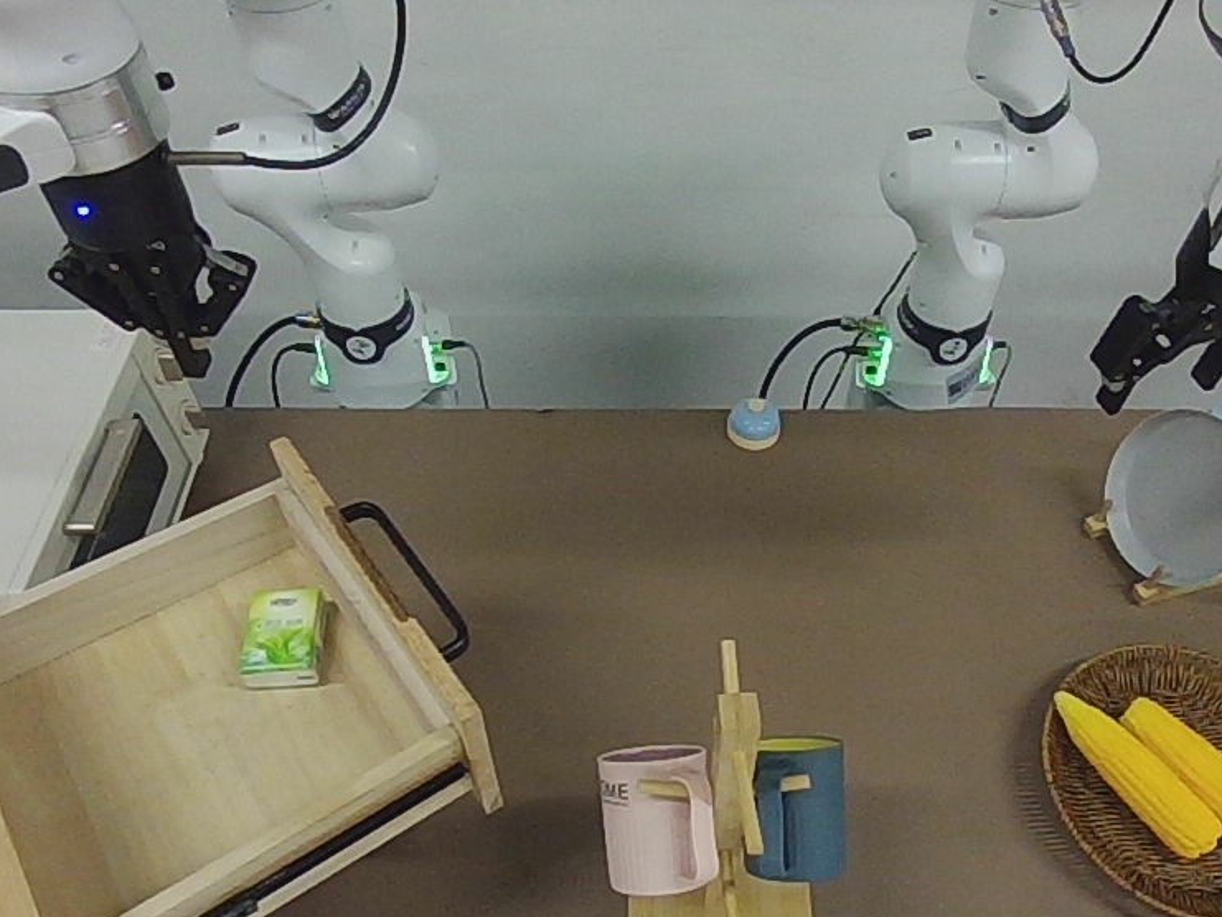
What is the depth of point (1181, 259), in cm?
69.6
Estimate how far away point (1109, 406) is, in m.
0.778
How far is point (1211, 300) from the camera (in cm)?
68.5
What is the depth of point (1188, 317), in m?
0.708
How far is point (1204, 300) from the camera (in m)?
0.688
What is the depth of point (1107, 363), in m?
0.739
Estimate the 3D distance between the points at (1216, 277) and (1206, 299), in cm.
1.7
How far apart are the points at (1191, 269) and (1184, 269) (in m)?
0.008
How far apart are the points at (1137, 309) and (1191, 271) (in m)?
0.040
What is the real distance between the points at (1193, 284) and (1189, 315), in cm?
2.5
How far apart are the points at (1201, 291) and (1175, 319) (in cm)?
2.7
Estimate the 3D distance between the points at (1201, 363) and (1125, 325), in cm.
13.4
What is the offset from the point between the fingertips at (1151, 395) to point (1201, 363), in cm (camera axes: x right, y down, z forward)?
4.0, -2.5, 0.0
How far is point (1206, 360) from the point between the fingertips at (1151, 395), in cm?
4.8
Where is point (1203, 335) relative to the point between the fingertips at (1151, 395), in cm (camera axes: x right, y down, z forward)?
-0.4, -2.6, -8.4
